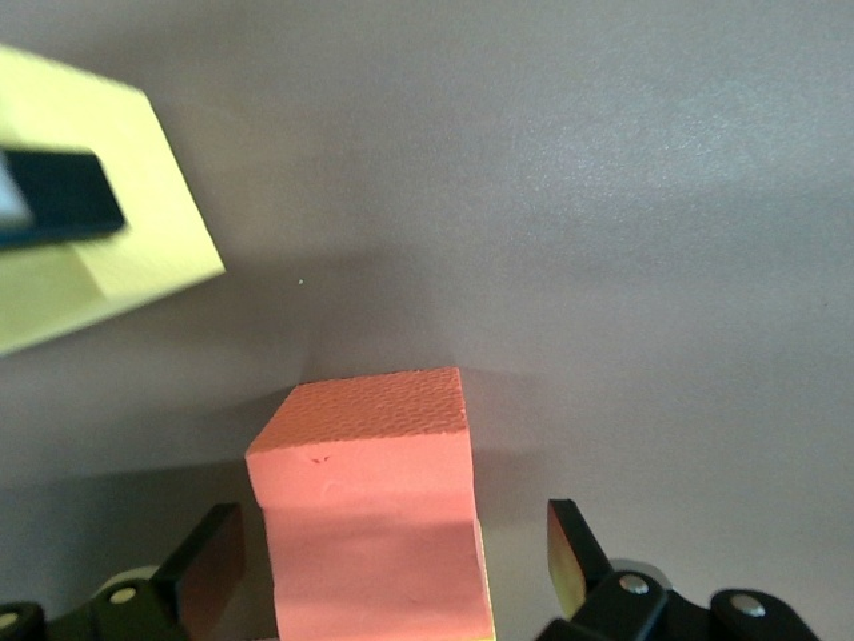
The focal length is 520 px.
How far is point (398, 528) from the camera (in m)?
0.133
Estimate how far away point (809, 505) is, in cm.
19.7
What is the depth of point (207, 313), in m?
0.186
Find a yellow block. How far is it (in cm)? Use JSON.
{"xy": [60, 287], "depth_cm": 12.4}
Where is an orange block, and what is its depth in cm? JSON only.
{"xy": [360, 464], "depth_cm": 13.0}
